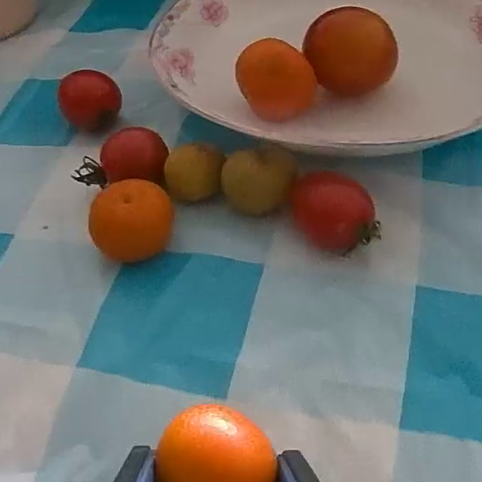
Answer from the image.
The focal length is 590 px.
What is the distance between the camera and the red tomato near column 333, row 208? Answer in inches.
roughly 8.0 inches
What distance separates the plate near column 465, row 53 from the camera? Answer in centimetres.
roughly 25.5 centimetres
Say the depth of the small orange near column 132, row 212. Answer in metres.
roughly 0.211 metres
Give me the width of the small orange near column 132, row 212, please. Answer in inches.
roughly 1.3 inches
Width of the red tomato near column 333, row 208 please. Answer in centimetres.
roughly 2.9 centimetres
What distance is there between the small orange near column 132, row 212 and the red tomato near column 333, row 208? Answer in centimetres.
roughly 7.3 centimetres
